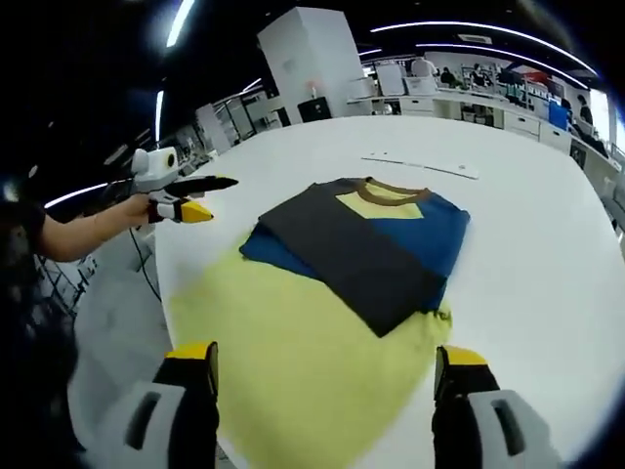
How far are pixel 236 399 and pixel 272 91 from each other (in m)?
3.564

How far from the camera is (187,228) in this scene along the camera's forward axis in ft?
1.725

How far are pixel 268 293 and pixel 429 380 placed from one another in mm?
211

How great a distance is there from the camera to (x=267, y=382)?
0.171 metres

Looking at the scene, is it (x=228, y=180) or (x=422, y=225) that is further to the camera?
(x=228, y=180)

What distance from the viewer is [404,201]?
0.308 metres

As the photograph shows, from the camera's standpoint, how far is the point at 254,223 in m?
0.401

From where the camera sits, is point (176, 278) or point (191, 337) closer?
point (191, 337)

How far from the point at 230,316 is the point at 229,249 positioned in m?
0.152

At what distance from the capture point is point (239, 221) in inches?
16.93

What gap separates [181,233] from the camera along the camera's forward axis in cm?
51.5

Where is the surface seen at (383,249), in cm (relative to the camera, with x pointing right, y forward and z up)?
(7.5, 25.1, 0.2)

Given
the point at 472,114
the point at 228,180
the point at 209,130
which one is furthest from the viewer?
the point at 209,130

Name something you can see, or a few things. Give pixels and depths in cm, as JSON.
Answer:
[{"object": "garment", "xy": [330, 296], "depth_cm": 22.9}]

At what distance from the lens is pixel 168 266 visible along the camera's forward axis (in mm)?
403

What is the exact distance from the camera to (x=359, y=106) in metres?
2.333

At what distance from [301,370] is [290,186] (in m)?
0.416

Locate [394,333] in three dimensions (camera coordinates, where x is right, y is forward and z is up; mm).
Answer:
(68, 177, -79)
